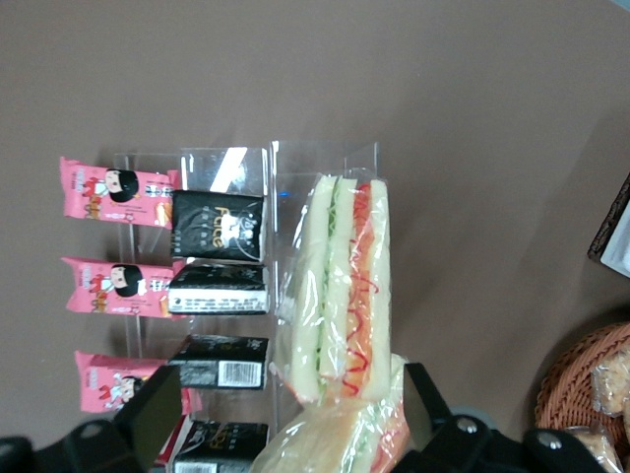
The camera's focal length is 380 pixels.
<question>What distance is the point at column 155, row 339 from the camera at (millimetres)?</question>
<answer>429 millimetres</answer>
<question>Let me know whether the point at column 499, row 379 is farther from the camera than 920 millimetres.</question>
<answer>no</answer>
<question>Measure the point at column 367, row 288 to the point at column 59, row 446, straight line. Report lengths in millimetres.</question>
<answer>151 millimetres</answer>
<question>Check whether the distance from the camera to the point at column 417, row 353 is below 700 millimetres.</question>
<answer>yes</answer>
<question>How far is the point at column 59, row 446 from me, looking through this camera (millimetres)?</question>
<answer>92 millimetres</answer>
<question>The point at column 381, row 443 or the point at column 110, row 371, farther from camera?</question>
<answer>the point at column 110, row 371</answer>
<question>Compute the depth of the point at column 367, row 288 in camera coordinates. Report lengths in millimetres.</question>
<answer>210 millimetres</answer>
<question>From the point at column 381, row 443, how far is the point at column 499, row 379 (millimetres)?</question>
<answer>287 millimetres</answer>
